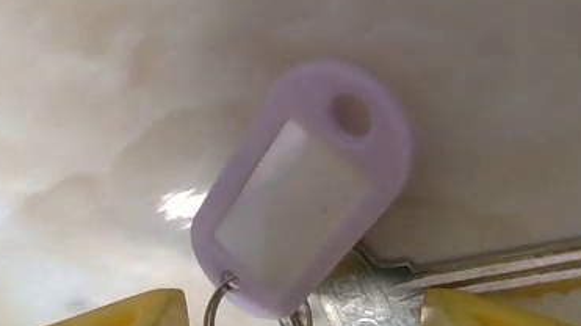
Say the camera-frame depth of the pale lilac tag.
~9 centimetres
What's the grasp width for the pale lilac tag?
~2 centimetres
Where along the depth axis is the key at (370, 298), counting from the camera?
~10 centimetres
